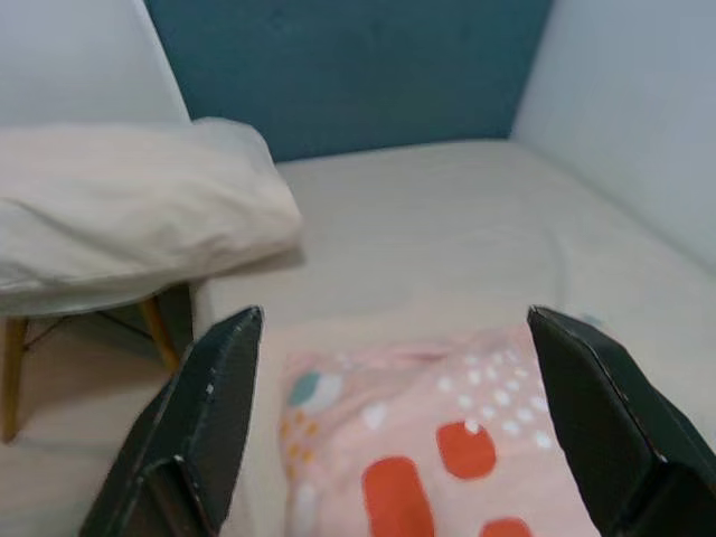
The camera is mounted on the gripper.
the point at (x=679, y=502) depth from viewpoint = 0.07m.
the point at (x=413, y=55) camera range = 0.90m.
depth reading for the point at (x=337, y=462) = 0.34m.
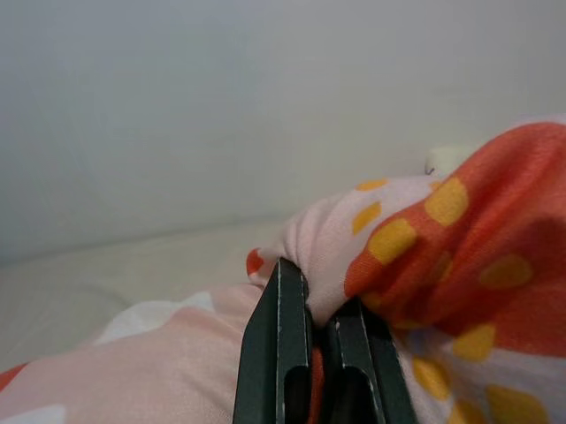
the point at (x=16, y=219) depth from viewpoint = 0.89m.
the point at (x=233, y=344) camera range = 0.11m.
depth reading for the point at (x=468, y=222) = 0.06m.
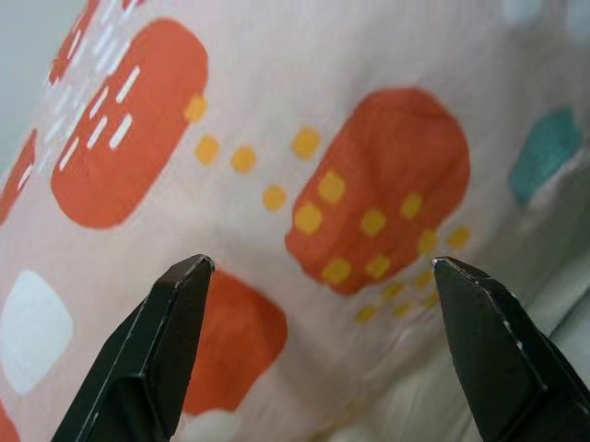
the point at (x=390, y=303) depth from viewpoint = 0.15m.
the point at (x=466, y=382) camera range = 0.09m.
depth reading for the point at (x=487, y=216) = 0.13m.
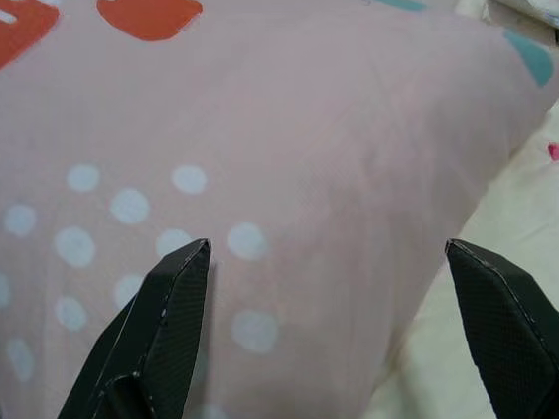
the point at (x=259, y=200) depth from viewpoint = 0.14m.
the point at (x=12, y=408) camera range = 0.13m.
depth reading for the point at (x=34, y=268) = 0.14m.
